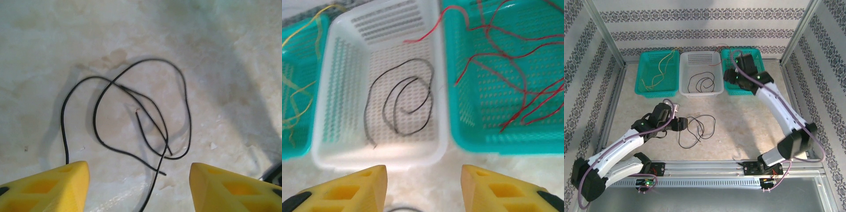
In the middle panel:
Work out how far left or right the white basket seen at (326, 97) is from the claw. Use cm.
20.5 cm to the left.
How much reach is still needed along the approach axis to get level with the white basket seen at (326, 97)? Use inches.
10.7 in.
